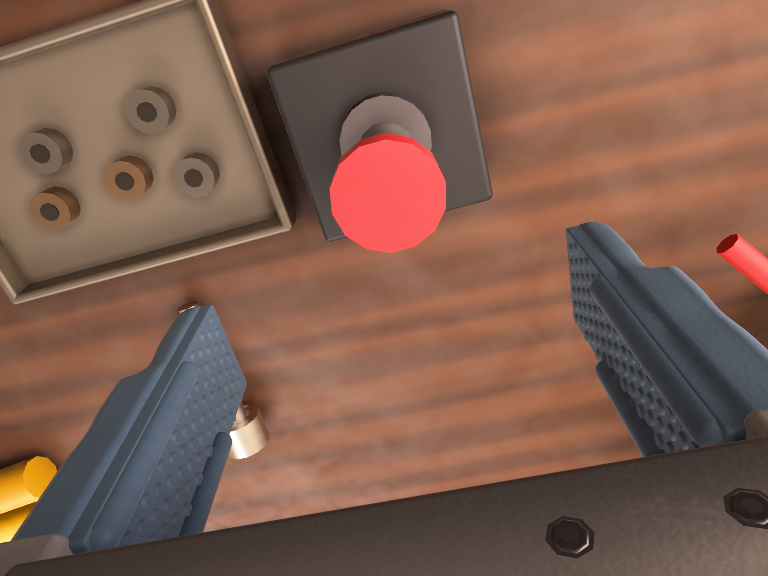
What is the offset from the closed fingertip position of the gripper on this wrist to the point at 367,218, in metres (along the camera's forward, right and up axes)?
(0.077, -0.010, 0.035)

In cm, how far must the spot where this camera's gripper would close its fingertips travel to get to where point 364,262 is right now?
25.3

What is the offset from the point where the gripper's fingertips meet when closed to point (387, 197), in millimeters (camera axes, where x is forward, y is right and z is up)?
(73, -2, 43)

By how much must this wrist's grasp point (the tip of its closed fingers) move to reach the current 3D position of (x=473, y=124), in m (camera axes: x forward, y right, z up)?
(0.169, 0.049, 0.101)

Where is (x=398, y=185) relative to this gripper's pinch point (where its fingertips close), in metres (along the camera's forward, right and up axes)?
(0.071, 0.003, 0.047)

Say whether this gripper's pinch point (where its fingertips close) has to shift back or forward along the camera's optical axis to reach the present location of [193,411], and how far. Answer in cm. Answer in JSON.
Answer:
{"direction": "back", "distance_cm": 2.5}

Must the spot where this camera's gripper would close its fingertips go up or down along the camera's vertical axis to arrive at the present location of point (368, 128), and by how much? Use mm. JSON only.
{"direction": "up", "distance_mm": 95}

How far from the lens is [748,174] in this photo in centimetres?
37.6

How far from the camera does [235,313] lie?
423mm

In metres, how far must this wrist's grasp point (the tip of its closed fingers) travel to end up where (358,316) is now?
0.273

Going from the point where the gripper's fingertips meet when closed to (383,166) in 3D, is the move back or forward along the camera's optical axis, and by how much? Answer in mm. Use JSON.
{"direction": "forward", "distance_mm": 67}

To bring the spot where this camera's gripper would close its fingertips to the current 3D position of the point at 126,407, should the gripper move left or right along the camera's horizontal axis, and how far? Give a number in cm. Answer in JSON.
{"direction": "left", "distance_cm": 5.6}

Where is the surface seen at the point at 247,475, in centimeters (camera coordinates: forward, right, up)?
(50.0, -12.3, -16.8)

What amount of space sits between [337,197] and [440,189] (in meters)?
0.042

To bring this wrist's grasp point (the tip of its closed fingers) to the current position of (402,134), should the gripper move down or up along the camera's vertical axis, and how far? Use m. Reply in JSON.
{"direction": "up", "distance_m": 0.083}

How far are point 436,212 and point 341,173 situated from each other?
4.2 centimetres

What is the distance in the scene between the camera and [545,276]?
41.1cm

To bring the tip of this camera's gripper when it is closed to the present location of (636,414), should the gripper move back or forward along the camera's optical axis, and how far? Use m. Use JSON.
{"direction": "back", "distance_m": 0.042}

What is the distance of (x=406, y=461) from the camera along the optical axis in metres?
0.494

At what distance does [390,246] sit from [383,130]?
71mm
